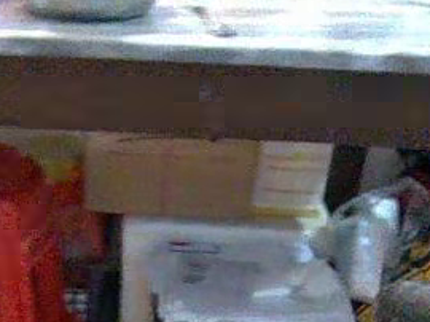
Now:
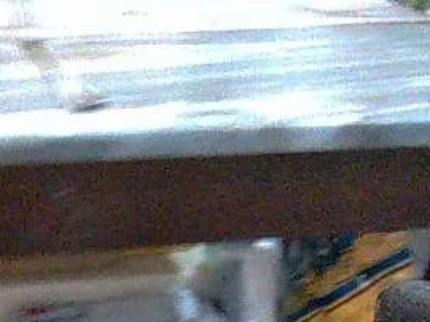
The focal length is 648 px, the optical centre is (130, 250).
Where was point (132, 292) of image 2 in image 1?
[260, 239]
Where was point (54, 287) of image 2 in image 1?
[197, 227]
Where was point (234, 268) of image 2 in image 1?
[350, 232]
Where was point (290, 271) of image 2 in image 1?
[400, 241]
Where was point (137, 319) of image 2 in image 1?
[261, 259]
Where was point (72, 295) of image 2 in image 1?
[211, 235]
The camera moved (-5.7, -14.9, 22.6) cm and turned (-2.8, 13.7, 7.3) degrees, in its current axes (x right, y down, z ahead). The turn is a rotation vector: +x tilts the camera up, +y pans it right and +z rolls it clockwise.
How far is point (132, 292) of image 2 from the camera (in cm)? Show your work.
Same point in image 1: (260, 239)
Lens distortion: small
Corrected for the turn = (260, 239) rotated by (2.8, -13.7, -7.3) degrees = (99, 201)
Disparity in y = 201 - 292 = -91 px
Pixels from centre = 201 - 250 = -49 px
Depth = (focal length * move down - pixels from centre * move ahead) / disparity = (648 * (-14.9) - (-49) * 22.6) / (-91) = (-9655.2 - (-1107.4)) / (-91) = -8547.8 / (-91) = 93.9 cm
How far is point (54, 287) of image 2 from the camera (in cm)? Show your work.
Same point in image 1: (197, 227)
Lens distortion: small
Corrected for the turn = (197, 227) rotated by (2.8, -13.7, -7.3) degrees = (36, 197)
Disparity in y = 197 - 287 = -90 px
Pixels from centre = 197 - 250 = -53 px
Depth = (focal length * move down - pixels from centre * move ahead) / disparity = (648 * (-14.9) - (-53) * 22.6) / (-90) = (-9655.2 - (-1197.8)) / (-90) = -8457.4 / (-90) = 94.0 cm
